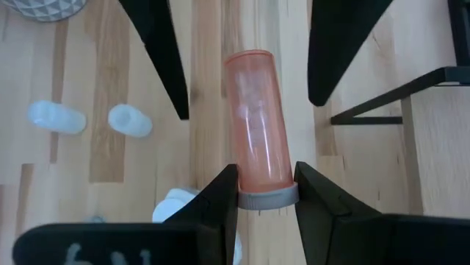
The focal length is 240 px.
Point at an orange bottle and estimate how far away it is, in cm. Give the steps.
Location: (255, 121)
Opposite edges: (252, 50), (269, 209)
Apparent span = √((269 - 252)² + (209 - 50)²) = 160 px
Physical span ≈ 6.5 cm
Depth = focal length × physical span / apparent span = 240 × 6.5 / 160 = 9.8 cm
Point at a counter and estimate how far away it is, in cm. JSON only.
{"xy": [205, 87], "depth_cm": 34.0}
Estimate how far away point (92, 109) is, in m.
0.329
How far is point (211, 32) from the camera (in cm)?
35.3
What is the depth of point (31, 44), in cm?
33.8
